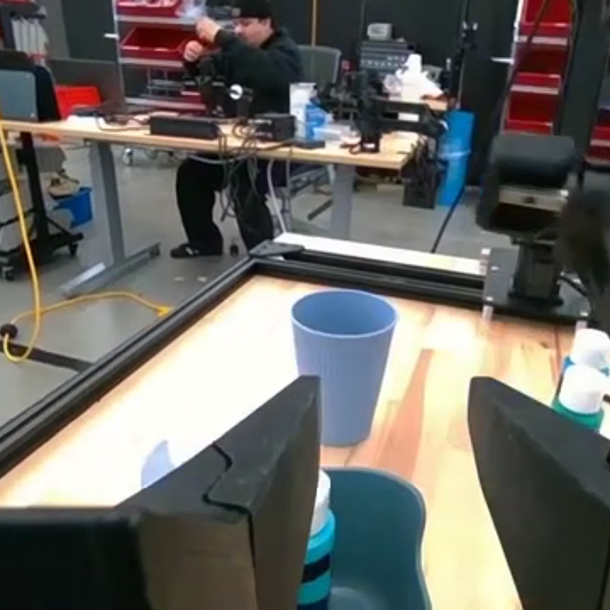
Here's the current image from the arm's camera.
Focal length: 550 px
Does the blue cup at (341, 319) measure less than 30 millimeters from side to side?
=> No.
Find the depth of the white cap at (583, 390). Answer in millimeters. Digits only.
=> 355
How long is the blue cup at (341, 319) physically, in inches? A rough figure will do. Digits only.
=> 5
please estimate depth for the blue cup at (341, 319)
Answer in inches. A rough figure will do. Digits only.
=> 17
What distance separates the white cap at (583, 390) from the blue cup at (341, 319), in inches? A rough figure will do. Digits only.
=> 7
